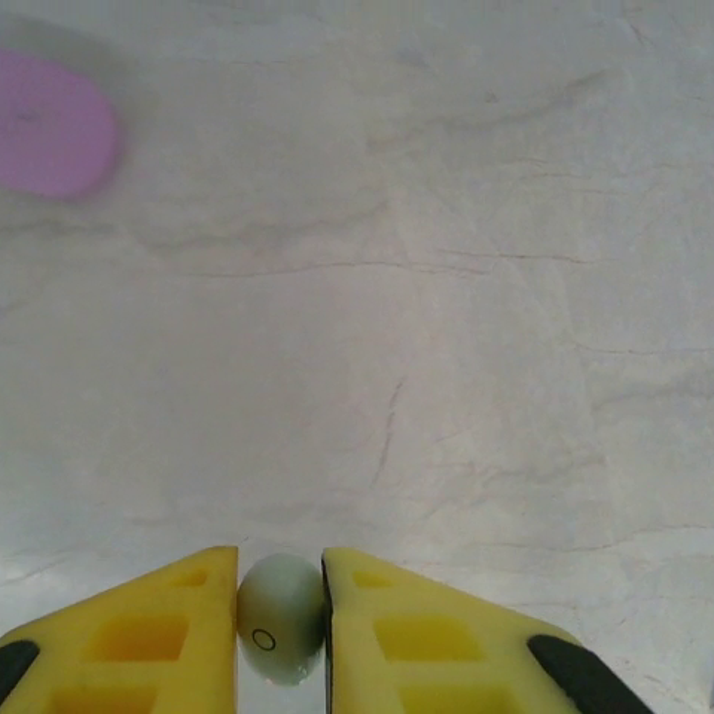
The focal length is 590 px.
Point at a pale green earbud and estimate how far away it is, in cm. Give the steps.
Position in the image: (281, 629)
Opposite edges: (282, 554), (282, 684)
Apparent span = 684 - 554 = 130 px
True span ≈ 2.0 cm
Distance from the camera = focal length * true span / apparent span = 590 * 2.0 / 130 = 9.1 cm
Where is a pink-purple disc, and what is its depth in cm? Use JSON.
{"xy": [23, 121], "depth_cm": 18.1}
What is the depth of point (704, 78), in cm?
22.2
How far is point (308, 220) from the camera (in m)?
0.22
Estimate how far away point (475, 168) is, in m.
0.22
